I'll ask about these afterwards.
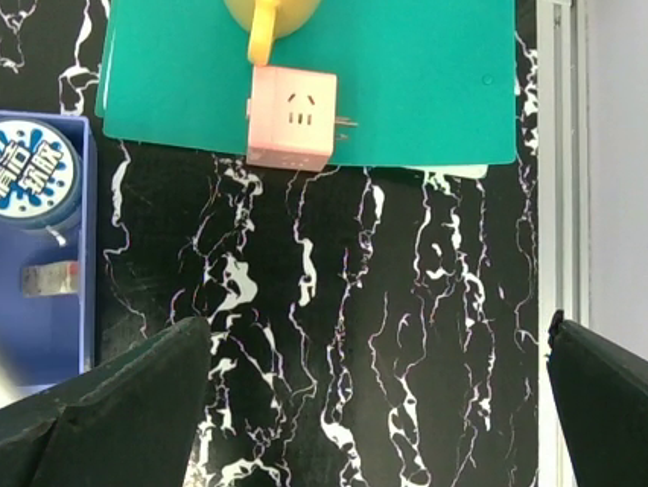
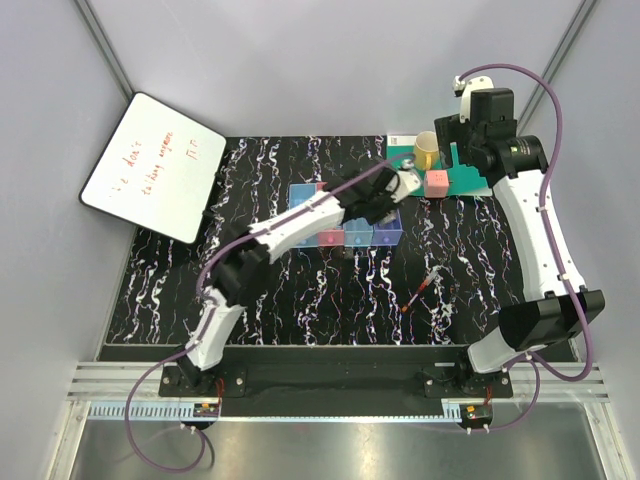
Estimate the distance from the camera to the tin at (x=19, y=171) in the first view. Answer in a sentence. Relative to the camera, the tin at (x=19, y=171) in the first view sits at a depth of 37.2 cm.
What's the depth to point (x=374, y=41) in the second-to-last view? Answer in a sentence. The range from the camera to point (x=374, y=41) in the second-to-last view is 48.7 cm.
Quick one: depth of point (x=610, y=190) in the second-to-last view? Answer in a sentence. Relative to the camera, point (x=610, y=190) in the second-to-last view sits at a depth of 54.1 cm.
